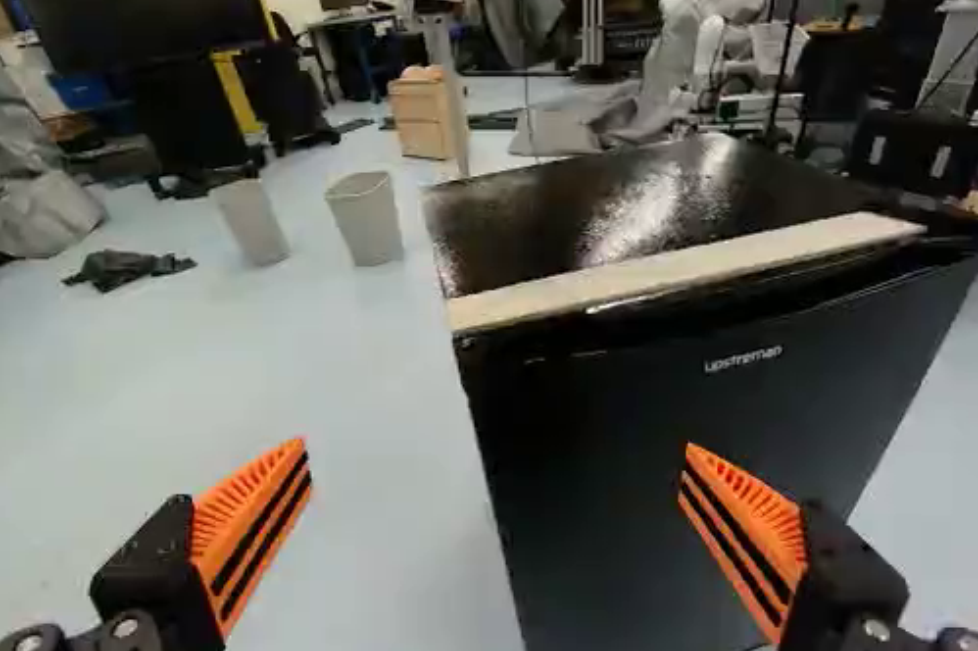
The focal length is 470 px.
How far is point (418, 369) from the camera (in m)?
1.591
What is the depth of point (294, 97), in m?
4.432
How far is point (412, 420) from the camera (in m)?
1.402
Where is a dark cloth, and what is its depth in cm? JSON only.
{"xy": [104, 269], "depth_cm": 248.1}
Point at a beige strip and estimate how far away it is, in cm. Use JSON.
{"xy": [845, 232], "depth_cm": 42.1}
